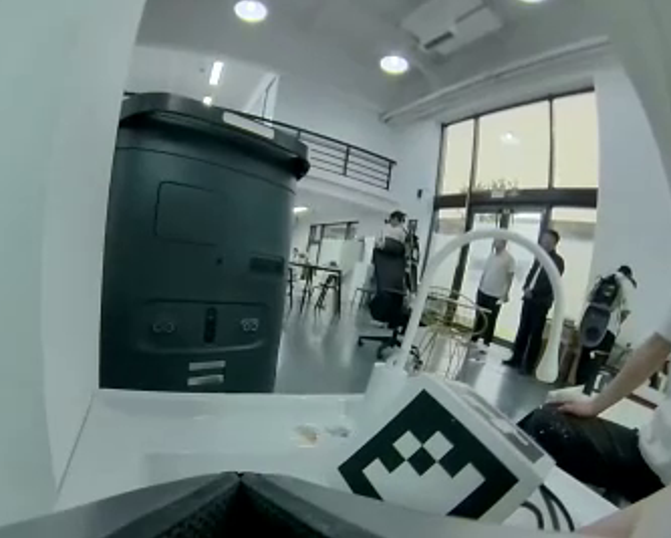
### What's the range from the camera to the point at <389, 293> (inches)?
around 118.4 inches

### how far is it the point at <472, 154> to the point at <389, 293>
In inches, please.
around 175.5 inches

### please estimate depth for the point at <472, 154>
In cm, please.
around 604.1 centimeters

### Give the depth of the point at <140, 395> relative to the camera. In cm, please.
around 34.3 centimeters

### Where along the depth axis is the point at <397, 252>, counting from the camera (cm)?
around 323.6 centimeters

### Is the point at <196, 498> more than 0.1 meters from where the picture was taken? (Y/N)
N

